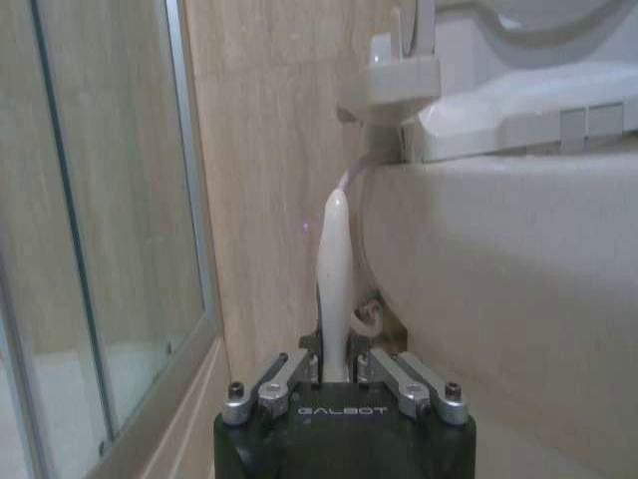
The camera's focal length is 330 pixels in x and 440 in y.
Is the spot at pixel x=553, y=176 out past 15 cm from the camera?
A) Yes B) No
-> A)
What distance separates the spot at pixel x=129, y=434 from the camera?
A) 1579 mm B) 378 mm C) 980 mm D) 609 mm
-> B)
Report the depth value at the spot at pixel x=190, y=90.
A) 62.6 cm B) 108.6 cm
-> A)
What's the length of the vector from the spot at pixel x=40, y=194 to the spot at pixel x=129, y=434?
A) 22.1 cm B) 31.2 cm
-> A)
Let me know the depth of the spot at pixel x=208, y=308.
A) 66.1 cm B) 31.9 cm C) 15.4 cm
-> A)
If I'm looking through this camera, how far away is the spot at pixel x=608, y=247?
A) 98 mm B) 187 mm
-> B)
